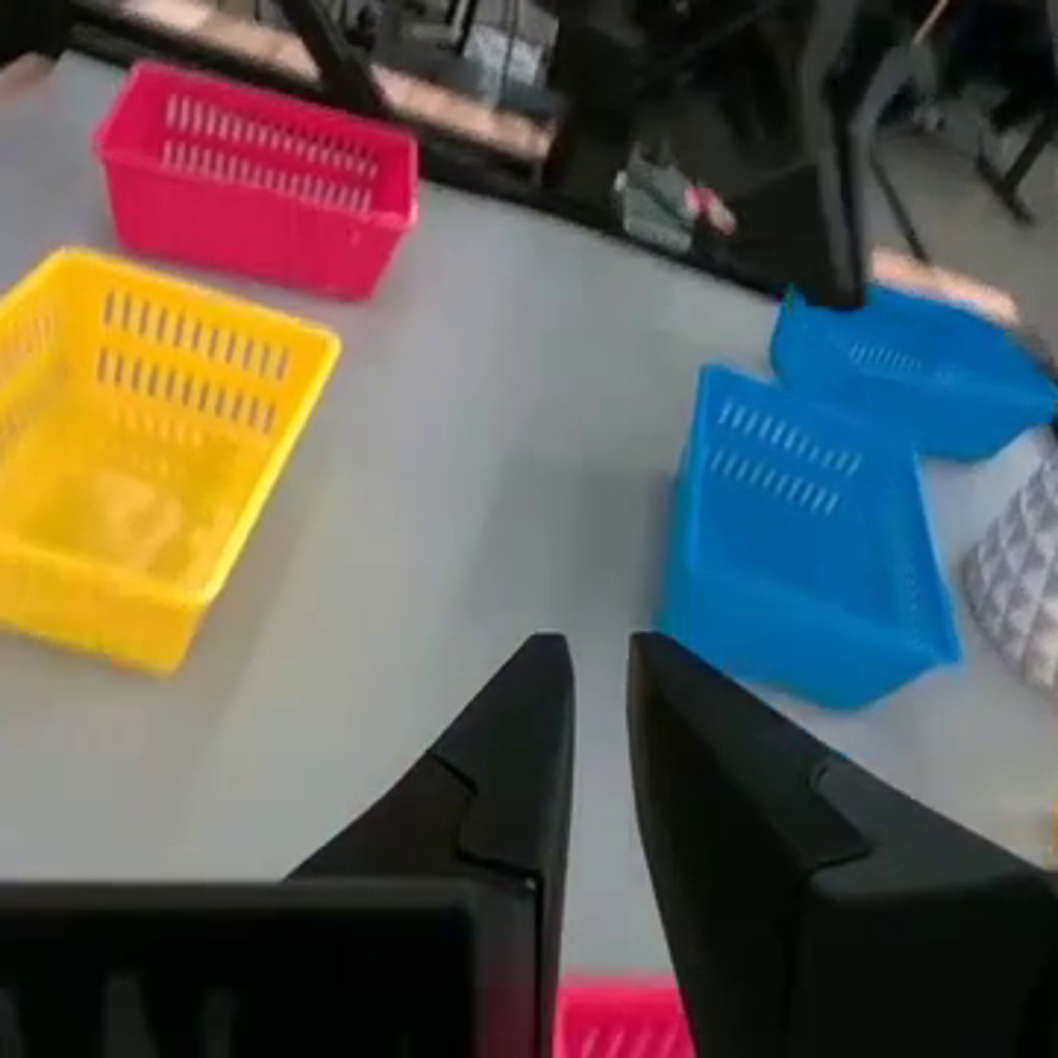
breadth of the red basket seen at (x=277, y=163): 147 mm
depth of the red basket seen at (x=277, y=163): 539 mm
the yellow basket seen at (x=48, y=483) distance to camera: 350 mm
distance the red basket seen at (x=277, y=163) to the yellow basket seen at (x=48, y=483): 269 mm
